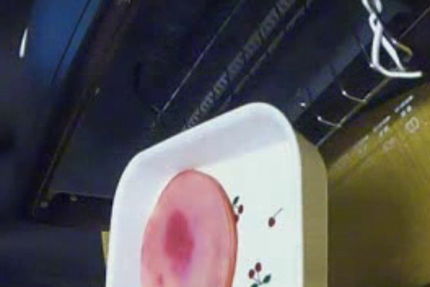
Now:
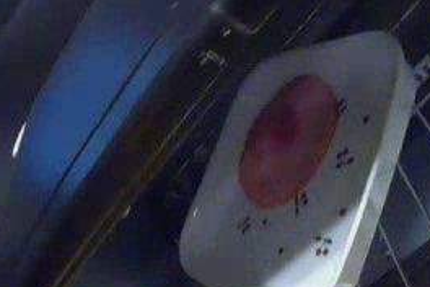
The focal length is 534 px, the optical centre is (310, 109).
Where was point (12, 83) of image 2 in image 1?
out of view
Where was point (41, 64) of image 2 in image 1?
out of view
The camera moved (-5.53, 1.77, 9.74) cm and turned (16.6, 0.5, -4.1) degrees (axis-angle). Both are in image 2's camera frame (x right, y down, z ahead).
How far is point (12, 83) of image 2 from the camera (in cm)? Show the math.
Same point in image 1: out of view, so can't triangulate
Depth by eye ~ 62.2 cm
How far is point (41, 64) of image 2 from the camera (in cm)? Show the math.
Same point in image 1: out of view, so can't triangulate
Depth by eye ~ 62.5 cm
